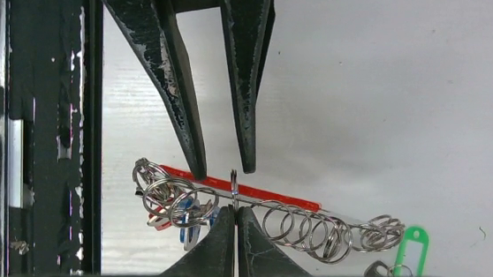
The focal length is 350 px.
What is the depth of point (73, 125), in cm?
26.9
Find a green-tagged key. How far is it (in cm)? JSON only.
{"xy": [413, 247], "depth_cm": 27.1}
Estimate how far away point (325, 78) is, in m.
0.274
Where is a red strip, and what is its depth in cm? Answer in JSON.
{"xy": [301, 204], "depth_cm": 27.1}
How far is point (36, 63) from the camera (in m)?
0.269
